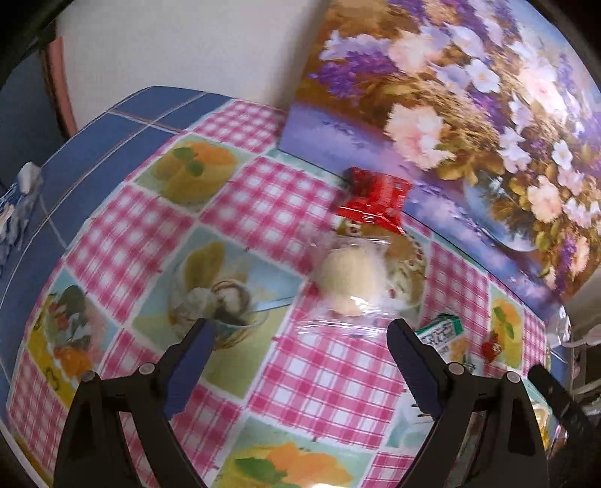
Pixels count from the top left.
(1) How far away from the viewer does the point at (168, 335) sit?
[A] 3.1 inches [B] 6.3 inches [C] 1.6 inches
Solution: B
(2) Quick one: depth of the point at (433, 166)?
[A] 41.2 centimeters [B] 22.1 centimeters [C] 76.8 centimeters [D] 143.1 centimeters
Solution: B
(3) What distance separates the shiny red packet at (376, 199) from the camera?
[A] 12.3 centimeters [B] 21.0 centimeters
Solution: B
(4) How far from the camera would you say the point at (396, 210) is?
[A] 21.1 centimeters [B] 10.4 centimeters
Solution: A
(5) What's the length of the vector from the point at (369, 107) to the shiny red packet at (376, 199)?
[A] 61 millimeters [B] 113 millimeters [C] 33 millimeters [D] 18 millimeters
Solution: B
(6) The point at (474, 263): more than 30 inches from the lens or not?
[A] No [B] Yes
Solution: A
